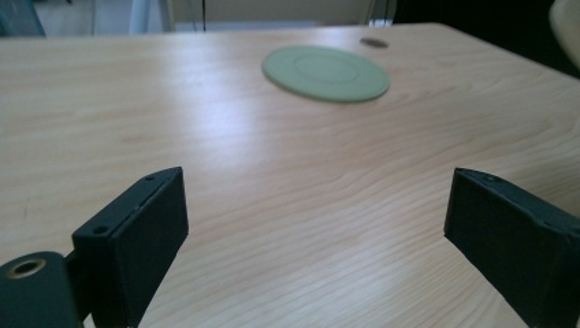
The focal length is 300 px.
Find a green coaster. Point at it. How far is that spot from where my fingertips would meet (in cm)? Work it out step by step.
Where the fingertips would meet: at (315, 183), depth ≈ 11.4 cm
Green coaster: at (324, 73), depth ≈ 36.4 cm
Ahead = object depth - fingertip depth = 36.4 - 11.4 = 25.0 cm
Right of the fingertips ≈ 3.3 cm
Down from the fingertips ≈ -11.9 cm
Straight-line distance = √(ahead² + right² + down²) = √(25.0² + 3.3² + (-11.9)²) = 27.9 cm
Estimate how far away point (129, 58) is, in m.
0.345
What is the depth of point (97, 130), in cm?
24.0
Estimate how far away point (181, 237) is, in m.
0.093
